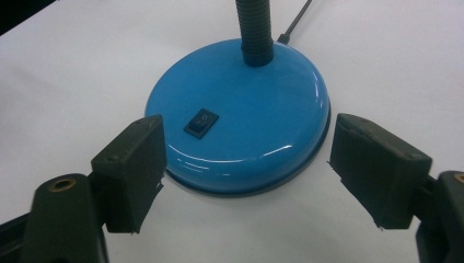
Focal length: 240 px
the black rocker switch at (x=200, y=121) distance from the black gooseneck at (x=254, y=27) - 7.3 centimeters
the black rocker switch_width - 2.0 centimeters
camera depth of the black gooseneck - 16.1 centimeters
